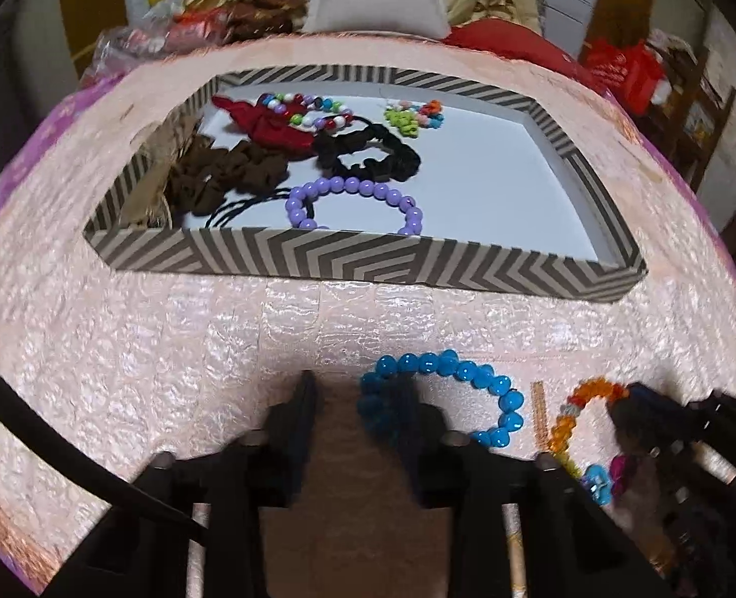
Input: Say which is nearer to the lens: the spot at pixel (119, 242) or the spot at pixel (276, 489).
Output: spot at pixel (276, 489)
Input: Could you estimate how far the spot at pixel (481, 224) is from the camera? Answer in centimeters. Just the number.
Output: 17.8
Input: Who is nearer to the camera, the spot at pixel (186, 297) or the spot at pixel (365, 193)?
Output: spot at pixel (186, 297)
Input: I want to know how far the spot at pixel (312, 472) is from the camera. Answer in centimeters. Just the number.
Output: 10.6
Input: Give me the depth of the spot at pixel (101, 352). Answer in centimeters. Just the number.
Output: 11.9
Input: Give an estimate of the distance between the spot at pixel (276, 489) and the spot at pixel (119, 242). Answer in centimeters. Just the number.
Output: 14.2
